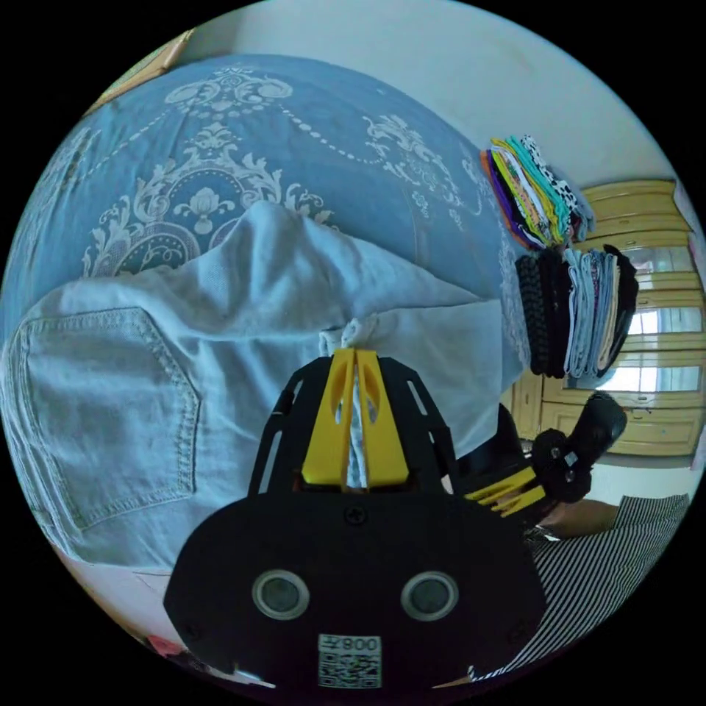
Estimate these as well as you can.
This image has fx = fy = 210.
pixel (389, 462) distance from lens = 6.7 cm
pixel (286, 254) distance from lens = 18.0 cm
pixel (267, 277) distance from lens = 17.2 cm
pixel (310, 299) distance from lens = 19.9 cm
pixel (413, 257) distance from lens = 30.5 cm
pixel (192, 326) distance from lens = 13.8 cm
